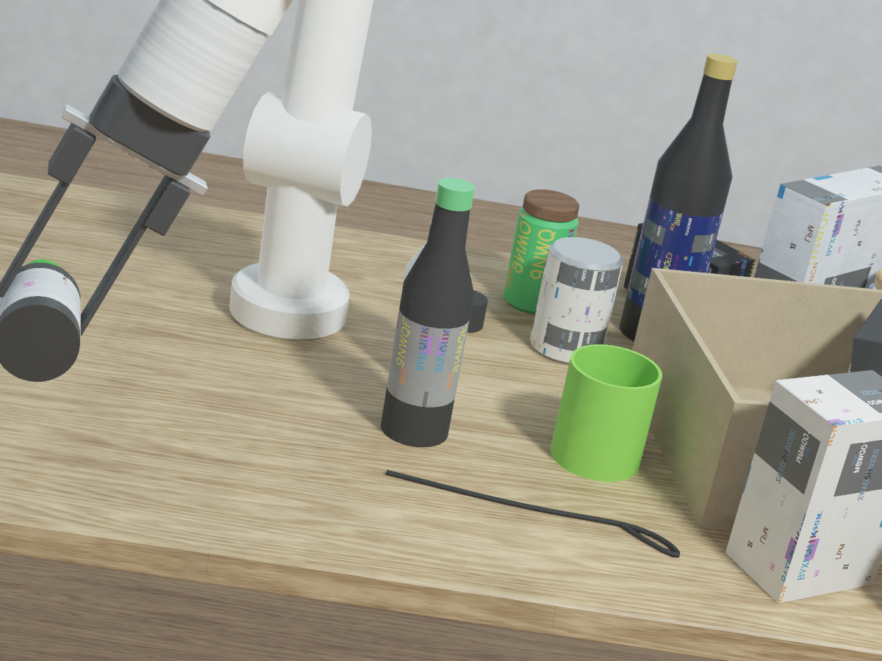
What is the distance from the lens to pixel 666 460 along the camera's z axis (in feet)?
4.280

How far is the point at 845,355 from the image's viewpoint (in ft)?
4.769

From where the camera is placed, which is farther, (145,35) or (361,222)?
(361,222)

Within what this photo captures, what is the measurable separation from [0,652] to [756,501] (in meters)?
1.092

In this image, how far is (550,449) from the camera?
4.232 ft

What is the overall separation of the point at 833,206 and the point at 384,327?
45.7cm

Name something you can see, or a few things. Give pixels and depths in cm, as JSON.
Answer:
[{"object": "box", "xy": [814, 489], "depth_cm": 108.4}, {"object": "jar", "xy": [534, 241], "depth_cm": 150.3}]

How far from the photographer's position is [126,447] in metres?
1.183

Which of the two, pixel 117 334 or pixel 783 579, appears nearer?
pixel 783 579

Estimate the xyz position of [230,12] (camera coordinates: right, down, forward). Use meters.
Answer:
(-0.120, -0.181, 0.830)

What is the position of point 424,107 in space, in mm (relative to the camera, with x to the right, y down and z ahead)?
(-39, -531, 3479)

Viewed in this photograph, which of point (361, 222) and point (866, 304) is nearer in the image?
point (866, 304)

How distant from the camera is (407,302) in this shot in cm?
121.1

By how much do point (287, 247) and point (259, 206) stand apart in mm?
1956

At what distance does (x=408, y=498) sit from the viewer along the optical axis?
118.1 centimetres

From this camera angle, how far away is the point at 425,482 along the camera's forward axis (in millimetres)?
1201

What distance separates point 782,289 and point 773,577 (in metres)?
0.370

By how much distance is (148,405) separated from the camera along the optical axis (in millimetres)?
1249
